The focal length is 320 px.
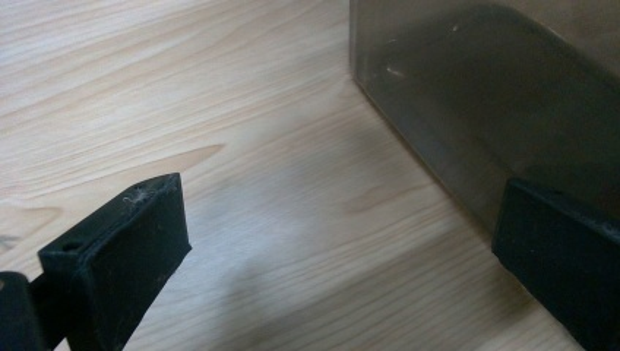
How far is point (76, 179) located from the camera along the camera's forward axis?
14.1 centimetres

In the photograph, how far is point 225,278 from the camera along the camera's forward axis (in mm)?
121

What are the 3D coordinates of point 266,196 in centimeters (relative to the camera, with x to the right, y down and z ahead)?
(-1.9, 0.9, 13.7)

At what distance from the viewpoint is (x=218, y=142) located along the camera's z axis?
0.493ft

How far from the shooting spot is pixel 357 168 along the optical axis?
0.472ft

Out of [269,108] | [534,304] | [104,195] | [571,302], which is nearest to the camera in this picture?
[571,302]

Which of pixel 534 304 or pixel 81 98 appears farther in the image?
pixel 81 98

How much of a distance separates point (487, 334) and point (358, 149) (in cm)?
8.7

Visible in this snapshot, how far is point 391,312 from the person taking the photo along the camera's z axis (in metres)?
0.115

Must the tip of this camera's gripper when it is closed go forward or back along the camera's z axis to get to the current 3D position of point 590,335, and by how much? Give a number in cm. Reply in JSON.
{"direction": "back", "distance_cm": 4.9}

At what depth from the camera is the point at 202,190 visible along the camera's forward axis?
138 mm

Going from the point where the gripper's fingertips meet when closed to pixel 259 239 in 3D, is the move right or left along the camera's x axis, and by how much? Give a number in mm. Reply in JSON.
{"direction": "left", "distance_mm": 30}

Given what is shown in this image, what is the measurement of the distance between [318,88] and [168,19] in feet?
0.351

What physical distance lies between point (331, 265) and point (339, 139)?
0.195 feet

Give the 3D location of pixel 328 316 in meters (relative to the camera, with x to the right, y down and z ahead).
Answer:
(0.007, 0.051, 0.115)

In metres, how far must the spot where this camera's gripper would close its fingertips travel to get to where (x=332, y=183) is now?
0.027

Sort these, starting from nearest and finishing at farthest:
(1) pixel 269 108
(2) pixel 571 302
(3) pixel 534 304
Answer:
(2) pixel 571 302, (3) pixel 534 304, (1) pixel 269 108

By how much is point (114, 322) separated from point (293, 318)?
66mm

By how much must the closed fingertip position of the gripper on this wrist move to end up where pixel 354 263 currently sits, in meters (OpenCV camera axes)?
(0.008, 0.027, 0.010)

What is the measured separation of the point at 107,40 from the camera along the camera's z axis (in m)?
0.185

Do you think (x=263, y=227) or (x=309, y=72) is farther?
(x=309, y=72)

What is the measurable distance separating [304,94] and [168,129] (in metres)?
0.070

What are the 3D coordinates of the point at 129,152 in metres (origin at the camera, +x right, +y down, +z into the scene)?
(-0.085, -0.011, 0.148)

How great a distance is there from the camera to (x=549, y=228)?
7.2 centimetres

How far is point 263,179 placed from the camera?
0.141 metres

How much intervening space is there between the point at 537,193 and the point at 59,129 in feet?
0.643

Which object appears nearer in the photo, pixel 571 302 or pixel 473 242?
pixel 571 302
